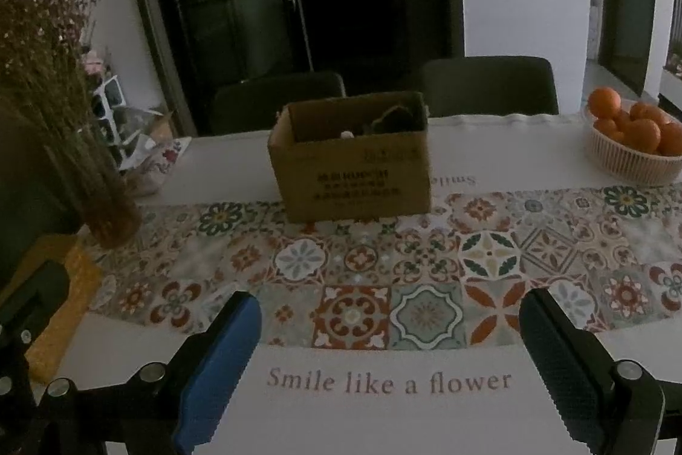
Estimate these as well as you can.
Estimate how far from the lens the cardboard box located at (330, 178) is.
roughly 55.3 cm
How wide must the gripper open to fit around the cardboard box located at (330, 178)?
roughly 23.0 cm
